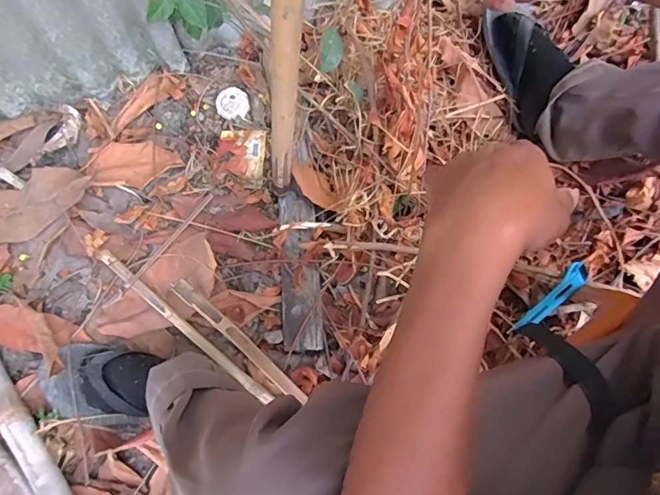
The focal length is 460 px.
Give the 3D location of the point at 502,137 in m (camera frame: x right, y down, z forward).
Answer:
(0.312, -0.200, 0.834)

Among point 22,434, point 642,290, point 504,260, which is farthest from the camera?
point 642,290

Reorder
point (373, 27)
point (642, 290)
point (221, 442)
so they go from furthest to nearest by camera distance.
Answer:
point (373, 27)
point (642, 290)
point (221, 442)

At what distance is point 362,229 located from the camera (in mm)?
724

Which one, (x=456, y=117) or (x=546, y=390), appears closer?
(x=546, y=390)

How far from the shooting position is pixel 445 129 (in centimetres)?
80.6

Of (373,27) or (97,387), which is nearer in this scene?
(97,387)

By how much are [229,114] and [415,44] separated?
33.5 cm

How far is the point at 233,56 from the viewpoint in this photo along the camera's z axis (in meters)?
0.85

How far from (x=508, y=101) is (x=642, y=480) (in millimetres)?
661

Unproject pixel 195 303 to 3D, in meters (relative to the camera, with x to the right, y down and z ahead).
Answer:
(-0.211, 0.088, 0.718)

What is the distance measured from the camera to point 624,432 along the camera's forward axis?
37.0 centimetres

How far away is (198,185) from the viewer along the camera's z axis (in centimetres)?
78.5

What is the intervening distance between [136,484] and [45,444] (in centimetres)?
14.6

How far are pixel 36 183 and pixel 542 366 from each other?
0.81 meters

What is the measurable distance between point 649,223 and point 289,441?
0.74 m

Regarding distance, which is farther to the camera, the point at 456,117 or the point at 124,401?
the point at 456,117

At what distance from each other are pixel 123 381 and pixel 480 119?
2.379 feet

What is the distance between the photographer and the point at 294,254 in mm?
750

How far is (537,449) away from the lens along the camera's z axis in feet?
1.28

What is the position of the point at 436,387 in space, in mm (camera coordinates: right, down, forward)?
(57, 75, 247)

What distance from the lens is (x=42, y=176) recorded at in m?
0.77

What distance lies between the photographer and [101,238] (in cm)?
75.2
